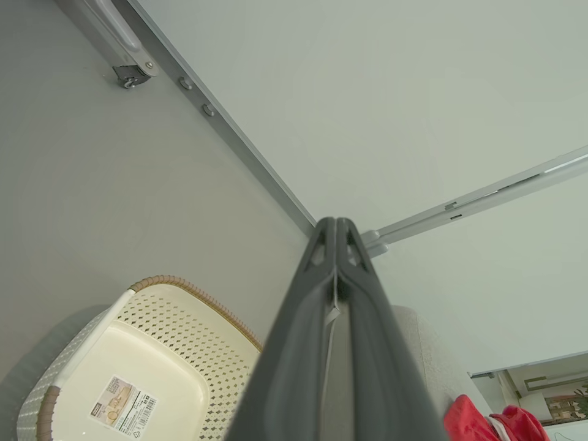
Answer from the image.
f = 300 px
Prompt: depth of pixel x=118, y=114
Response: 25.1 in

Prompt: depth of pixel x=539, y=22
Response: 21.2 in

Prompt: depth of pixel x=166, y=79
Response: 31.0 in

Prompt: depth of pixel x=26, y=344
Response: 15.9 in

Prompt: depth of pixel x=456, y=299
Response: 43.0 in

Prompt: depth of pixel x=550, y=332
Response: 44.0 in

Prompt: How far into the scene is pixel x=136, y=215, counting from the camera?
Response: 23.3 in

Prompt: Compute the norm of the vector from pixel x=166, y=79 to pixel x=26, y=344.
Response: 25.6 in

